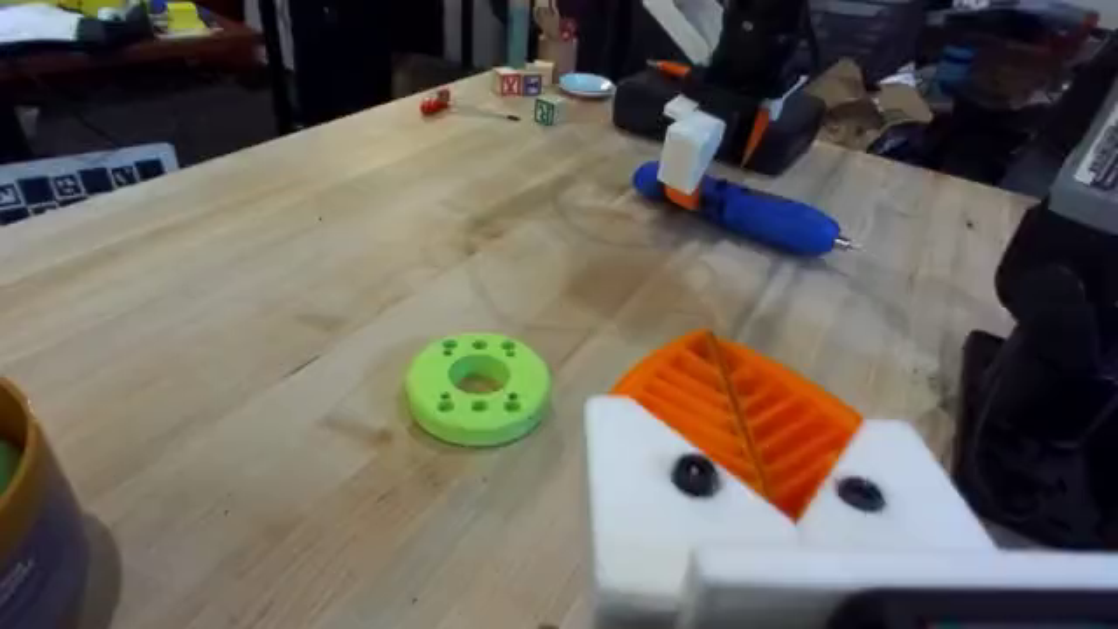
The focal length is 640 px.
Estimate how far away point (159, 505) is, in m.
0.325
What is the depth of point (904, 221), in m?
0.697
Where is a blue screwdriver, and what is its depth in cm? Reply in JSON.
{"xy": [762, 217], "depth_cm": 59.5}
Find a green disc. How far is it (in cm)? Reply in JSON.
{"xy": [479, 381], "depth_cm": 41.5}
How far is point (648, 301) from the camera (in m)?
0.520
